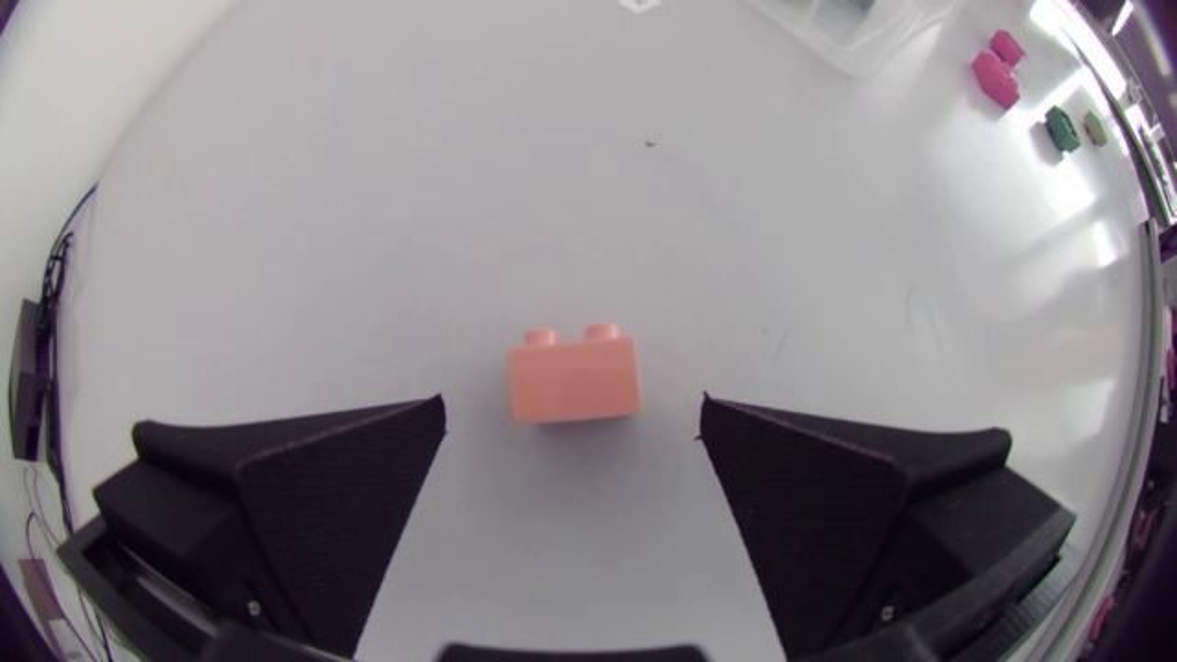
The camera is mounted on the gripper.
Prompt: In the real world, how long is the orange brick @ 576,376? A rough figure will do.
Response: 31 mm

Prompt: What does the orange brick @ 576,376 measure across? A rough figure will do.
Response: 19 mm

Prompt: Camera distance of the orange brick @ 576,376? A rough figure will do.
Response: 99 mm

